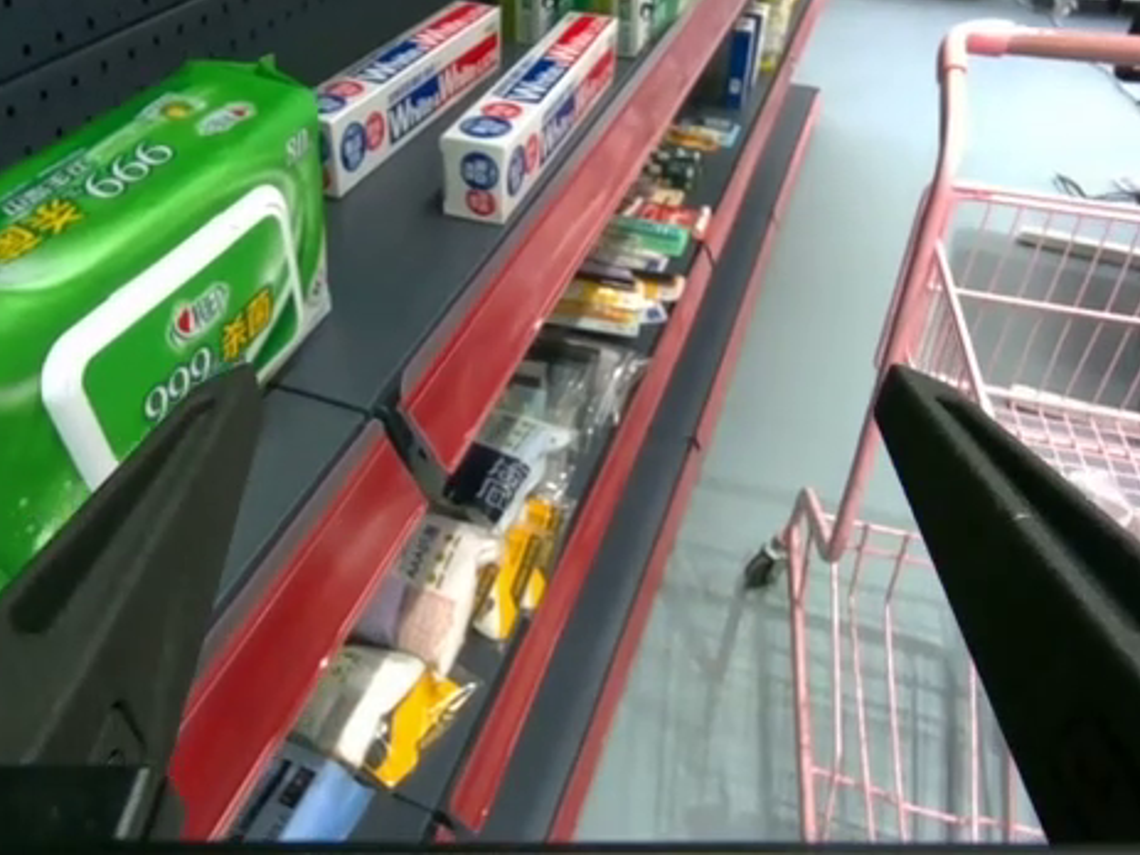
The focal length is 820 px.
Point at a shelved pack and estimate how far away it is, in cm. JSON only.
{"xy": [505, 139], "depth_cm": 39.5}
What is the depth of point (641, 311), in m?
1.036
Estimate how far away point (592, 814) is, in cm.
110.1
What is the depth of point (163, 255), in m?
0.254
